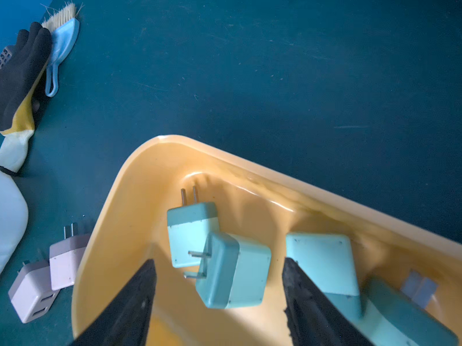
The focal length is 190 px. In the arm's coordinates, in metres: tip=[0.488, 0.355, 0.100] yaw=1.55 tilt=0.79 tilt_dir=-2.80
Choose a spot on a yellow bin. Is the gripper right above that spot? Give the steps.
Yellow bin: pixel (267, 204)
Going straight down, the gripper lands at: (241, 261)
Offset right in the picture: about 0.015 m
Offset up in the picture: about 0.037 m
Picture right, in the arm's axes = (cos(yaw), sin(yaw)) = (cos(1.55), sin(1.55)) = (0.021, 1.000)
Picture up, in the arm's axes = (-sin(yaw), cos(yaw)) = (-1.000, 0.021)
Move = offset right * picture right + offset up * picture up = 0.015 * (0.021, 1.000) + 0.037 * (-1.000, 0.021) = (-0.037, 0.016) m
New position = tip + move = (0.488, 0.355) + (-0.037, 0.016) = (0.451, 0.371) m
Distance to move = sqrt((-0.037)^2 + 0.016^2) = 0.040 m
Lined up (within 0.02 m)? 0.040 >= 0.02, so no
